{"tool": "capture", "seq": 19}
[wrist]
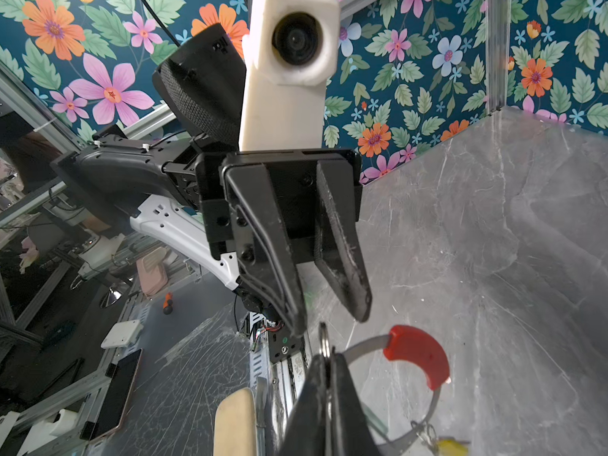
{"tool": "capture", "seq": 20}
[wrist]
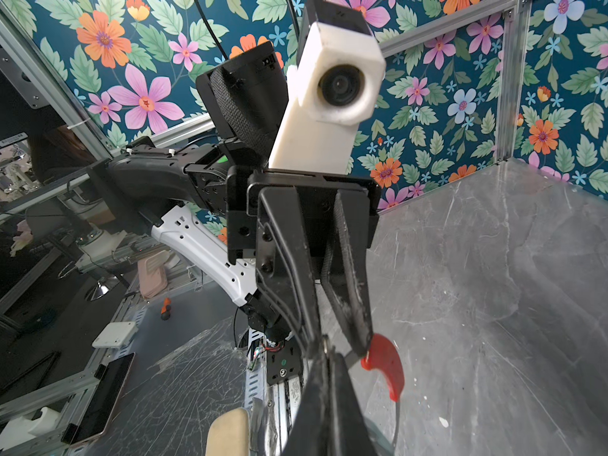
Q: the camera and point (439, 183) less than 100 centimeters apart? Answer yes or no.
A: Yes
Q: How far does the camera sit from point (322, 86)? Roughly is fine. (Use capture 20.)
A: 12 centimeters
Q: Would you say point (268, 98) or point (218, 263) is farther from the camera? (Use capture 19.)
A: Point (218, 263)
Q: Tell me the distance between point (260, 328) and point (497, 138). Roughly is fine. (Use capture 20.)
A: 86 centimeters
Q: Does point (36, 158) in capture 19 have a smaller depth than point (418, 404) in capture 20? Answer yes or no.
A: No
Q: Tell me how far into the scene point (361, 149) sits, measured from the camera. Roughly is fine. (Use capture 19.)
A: 76 centimeters
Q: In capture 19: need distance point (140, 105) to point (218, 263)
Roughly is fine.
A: 41 centimeters
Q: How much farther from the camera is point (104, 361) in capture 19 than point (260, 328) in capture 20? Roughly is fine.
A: 26 centimeters
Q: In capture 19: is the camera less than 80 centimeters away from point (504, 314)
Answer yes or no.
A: Yes
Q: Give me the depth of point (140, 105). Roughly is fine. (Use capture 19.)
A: 61 centimeters
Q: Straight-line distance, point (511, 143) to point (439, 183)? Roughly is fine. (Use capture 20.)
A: 23 centimeters
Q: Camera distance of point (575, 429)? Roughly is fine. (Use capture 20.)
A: 30 centimeters
